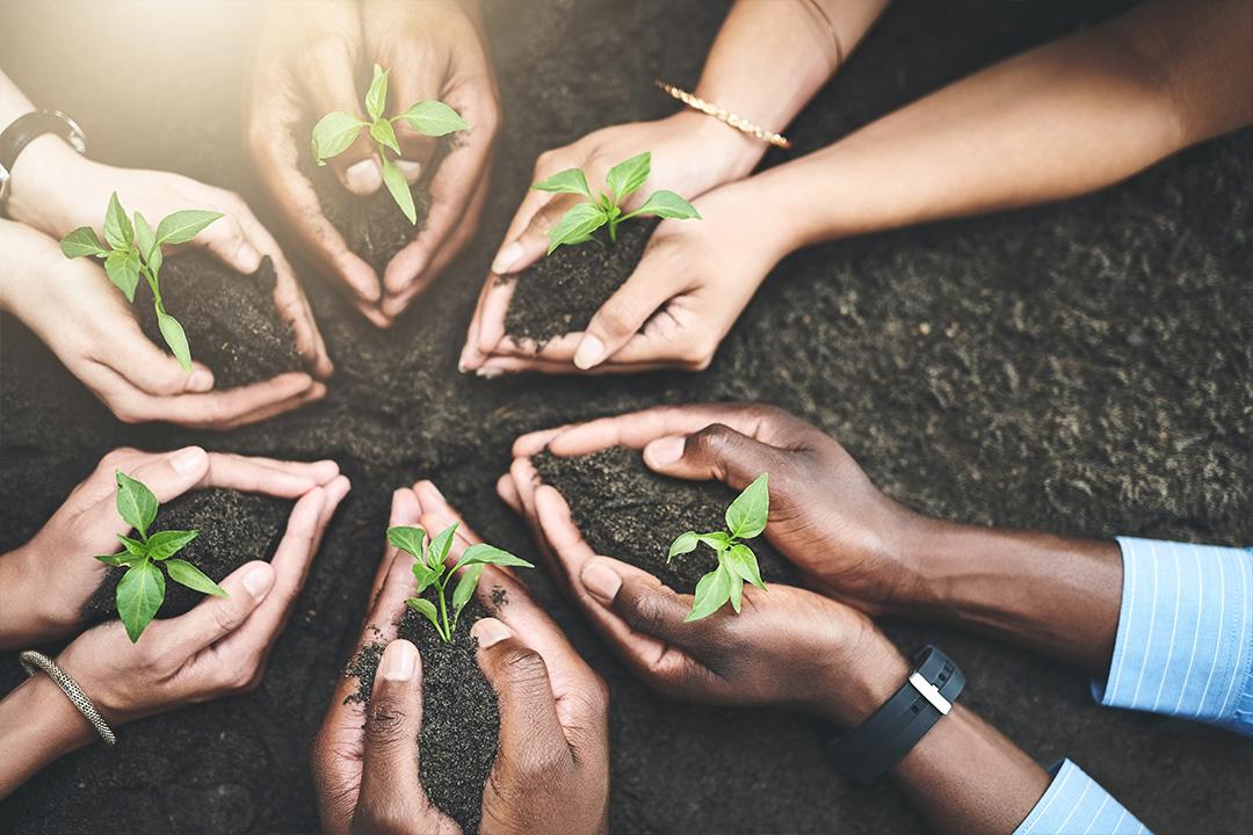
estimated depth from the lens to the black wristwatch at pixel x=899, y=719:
53.1 cm.
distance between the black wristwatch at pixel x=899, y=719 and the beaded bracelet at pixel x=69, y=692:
35.9 cm.
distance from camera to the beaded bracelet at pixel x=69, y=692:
51.8 cm.
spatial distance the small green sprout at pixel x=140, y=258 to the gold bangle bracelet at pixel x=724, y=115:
26.3 cm.
